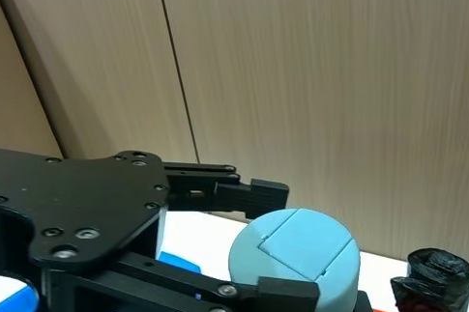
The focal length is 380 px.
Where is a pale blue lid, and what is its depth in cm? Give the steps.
Location: (287, 243)
Edges: (250, 223), (354, 305)
Apparent size = sqrt((354 - 250)^2 + (305 - 223)^2) = 132 px
True size ≈ 4.1 cm
Depth = focal length * true size / apparent size = 380 * 4.1 / 132 = 11.8 cm
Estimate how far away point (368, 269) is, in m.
0.531
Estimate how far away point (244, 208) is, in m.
0.181
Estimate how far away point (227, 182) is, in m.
0.180
